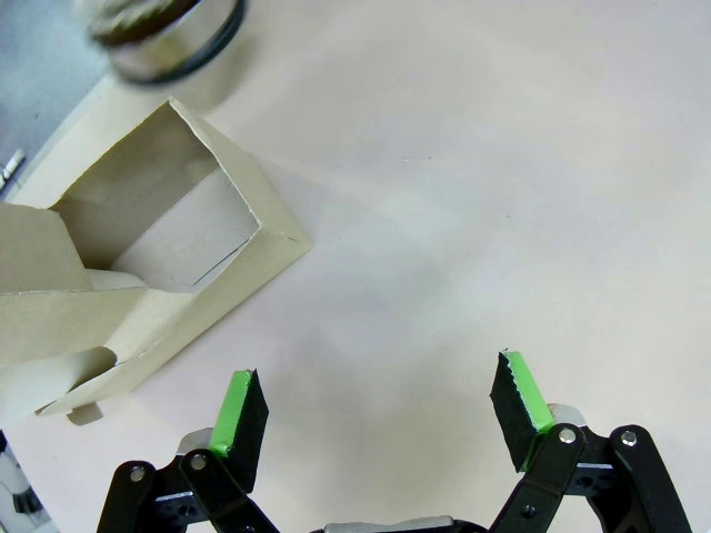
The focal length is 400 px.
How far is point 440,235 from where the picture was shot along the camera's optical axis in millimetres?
235

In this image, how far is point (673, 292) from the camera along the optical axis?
21.1 centimetres

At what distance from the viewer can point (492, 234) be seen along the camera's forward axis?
23.1 cm

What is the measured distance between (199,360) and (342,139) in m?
0.173

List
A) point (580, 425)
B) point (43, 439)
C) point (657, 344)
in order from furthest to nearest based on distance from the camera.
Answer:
point (43, 439), point (657, 344), point (580, 425)

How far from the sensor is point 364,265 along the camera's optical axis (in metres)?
0.241

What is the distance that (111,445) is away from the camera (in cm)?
25.8

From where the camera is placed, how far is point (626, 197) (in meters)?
0.220

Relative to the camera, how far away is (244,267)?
0.190 m

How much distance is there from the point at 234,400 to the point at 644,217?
0.262m

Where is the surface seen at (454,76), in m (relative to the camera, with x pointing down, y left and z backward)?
(-0.130, -0.066, -0.240)

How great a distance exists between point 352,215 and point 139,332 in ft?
0.456

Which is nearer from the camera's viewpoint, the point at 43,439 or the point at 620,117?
the point at 620,117

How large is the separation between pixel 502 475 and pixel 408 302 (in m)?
0.128

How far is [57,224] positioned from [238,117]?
0.143 m

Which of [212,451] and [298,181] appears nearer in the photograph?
[212,451]

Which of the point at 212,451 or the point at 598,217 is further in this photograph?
the point at 598,217

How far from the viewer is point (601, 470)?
7.9cm

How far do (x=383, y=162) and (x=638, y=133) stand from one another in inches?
7.20

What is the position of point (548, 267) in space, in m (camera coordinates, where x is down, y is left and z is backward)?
(-0.003, -0.117, -0.225)

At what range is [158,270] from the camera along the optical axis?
0.851 feet

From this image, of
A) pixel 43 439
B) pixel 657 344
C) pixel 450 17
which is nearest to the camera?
pixel 657 344

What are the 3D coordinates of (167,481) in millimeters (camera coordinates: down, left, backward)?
(54, 49, -87)
